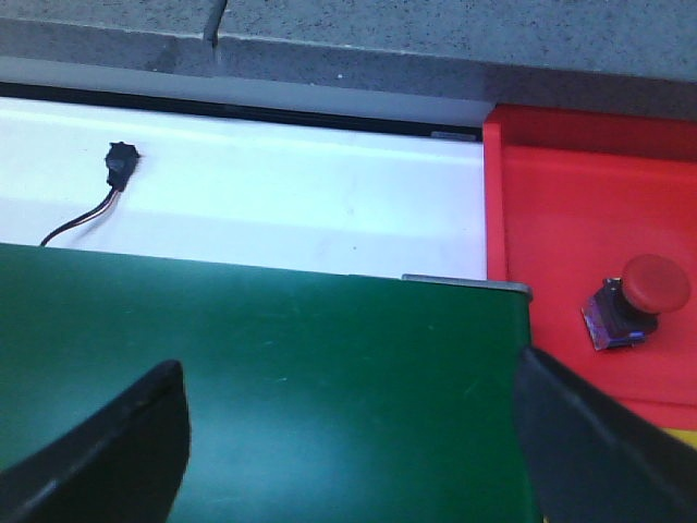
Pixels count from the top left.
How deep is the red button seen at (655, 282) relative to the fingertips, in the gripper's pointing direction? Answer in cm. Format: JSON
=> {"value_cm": 19.1}
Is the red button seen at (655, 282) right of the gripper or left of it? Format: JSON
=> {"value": "right"}
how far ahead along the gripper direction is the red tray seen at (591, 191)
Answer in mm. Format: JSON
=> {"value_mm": 332}
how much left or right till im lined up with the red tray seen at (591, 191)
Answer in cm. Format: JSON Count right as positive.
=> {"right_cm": 19.5}
